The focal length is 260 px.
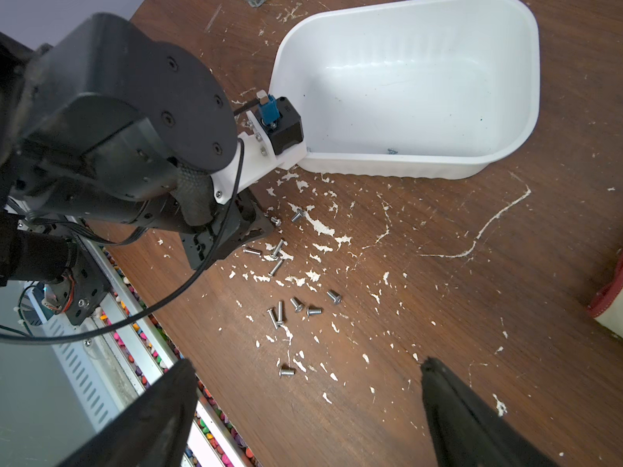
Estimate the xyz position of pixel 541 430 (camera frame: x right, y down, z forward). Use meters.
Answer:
(0.192, 0.154, 0.228)

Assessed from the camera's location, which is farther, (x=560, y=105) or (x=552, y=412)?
(x=560, y=105)

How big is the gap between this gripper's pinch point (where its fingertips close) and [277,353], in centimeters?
21.2

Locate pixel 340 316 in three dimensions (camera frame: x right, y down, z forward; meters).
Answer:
(0.030, 0.083, 0.283)

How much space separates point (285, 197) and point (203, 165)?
0.196 meters

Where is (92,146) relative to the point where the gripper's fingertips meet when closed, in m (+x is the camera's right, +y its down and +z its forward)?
(-0.098, -0.085, 0.019)

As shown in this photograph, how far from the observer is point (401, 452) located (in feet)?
0.814

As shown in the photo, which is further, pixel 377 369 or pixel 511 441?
pixel 377 369

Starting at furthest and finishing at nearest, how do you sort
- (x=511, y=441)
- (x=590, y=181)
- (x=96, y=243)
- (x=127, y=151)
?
(x=96, y=243)
(x=590, y=181)
(x=127, y=151)
(x=511, y=441)

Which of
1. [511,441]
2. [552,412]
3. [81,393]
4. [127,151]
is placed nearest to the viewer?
[511,441]

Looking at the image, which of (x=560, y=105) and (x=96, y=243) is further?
(x=96, y=243)

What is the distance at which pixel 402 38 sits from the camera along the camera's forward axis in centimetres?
29.0

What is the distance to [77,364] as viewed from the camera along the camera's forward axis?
34.7 centimetres

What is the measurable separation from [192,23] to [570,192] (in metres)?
0.560

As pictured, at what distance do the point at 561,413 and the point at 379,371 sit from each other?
5.78 inches

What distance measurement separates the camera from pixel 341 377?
271 millimetres

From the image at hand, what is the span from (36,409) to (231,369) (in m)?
0.296

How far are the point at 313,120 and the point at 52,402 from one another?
491mm

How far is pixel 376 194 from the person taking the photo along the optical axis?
0.298m

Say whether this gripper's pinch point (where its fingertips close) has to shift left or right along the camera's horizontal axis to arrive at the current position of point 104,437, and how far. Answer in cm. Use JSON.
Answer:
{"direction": "left", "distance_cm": 4.8}

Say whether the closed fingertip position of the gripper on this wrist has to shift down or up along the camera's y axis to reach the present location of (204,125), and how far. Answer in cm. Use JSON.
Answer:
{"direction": "up", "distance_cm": 10.0}

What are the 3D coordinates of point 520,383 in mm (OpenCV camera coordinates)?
(182, 123, 236)

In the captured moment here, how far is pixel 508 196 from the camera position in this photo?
0.265m

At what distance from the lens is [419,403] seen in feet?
0.825

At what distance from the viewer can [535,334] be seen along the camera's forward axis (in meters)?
0.240

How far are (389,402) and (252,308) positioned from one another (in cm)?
16.8

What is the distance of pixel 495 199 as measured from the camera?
268 millimetres
